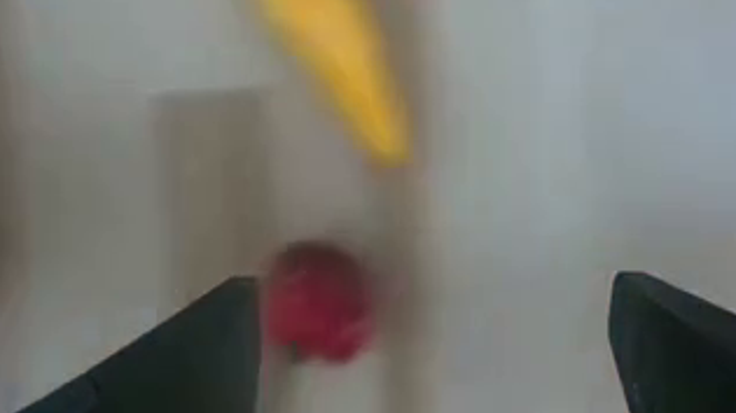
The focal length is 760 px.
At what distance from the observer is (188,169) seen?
0.156 m

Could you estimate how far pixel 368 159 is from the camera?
0.498 feet

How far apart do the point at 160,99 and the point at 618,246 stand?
0.317 ft

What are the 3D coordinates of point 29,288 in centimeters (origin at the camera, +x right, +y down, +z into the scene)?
(-7.2, 1.7, 16.0)

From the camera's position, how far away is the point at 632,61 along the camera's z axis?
0.146 metres

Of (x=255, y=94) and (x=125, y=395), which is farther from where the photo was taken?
(x=255, y=94)

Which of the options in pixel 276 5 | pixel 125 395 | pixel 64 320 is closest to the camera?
pixel 125 395

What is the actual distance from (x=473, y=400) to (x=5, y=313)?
0.100m

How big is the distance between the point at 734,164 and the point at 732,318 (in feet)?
0.214

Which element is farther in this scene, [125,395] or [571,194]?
[571,194]

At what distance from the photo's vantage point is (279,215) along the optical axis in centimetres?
15.4

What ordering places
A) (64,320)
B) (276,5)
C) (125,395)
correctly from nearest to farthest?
(125,395) → (276,5) → (64,320)

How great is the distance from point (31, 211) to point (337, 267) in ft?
0.224

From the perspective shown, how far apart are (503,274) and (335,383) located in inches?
1.59

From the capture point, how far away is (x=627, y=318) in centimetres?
10.1

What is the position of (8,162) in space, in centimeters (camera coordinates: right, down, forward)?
(-7.7, -1.0, 16.0)

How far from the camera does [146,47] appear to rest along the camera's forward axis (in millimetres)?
156

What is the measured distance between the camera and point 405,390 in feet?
0.502

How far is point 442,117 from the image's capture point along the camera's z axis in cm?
15.0

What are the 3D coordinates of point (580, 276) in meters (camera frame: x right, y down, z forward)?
(0.041, 0.014, 0.149)

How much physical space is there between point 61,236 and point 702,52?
0.134 metres

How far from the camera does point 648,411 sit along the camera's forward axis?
0.095m
